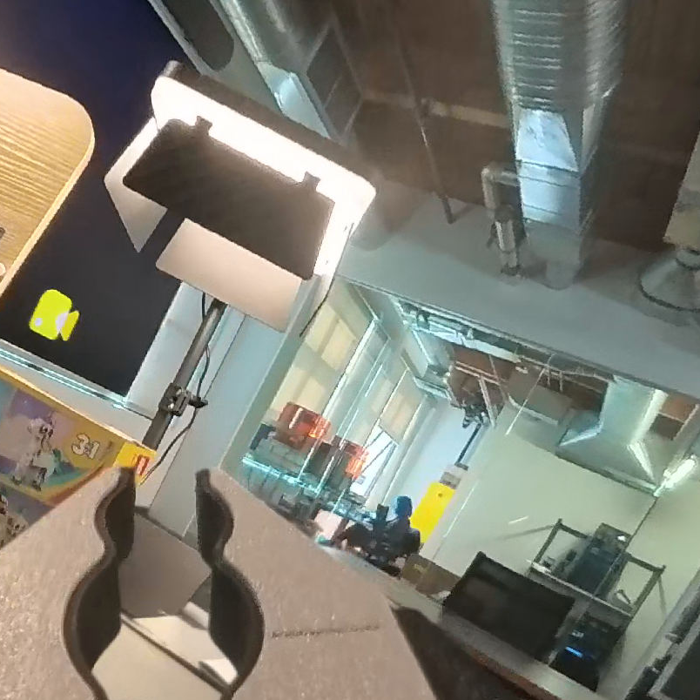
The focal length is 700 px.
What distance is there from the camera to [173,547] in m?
0.66

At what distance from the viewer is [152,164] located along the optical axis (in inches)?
24.54

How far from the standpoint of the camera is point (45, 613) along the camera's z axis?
8.1 cm

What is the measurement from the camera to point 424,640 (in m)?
0.09

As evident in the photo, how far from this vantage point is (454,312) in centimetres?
555.8
